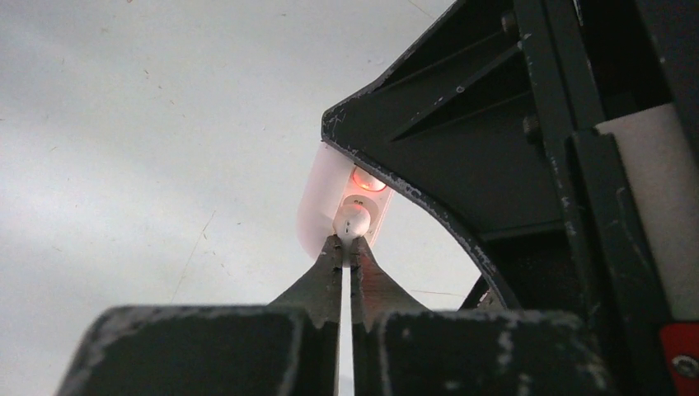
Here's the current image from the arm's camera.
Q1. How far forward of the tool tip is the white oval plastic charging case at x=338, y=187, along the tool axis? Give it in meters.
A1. 0.012 m

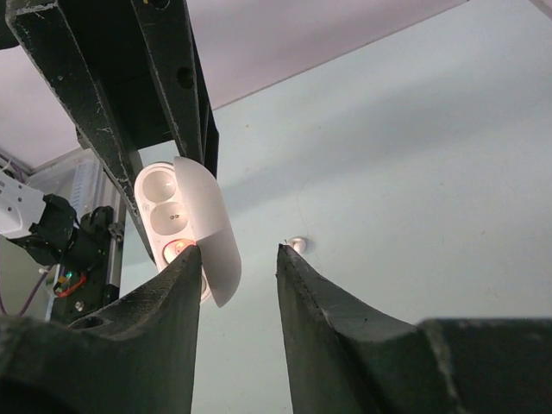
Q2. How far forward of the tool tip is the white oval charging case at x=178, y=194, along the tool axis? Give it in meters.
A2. 0.024 m

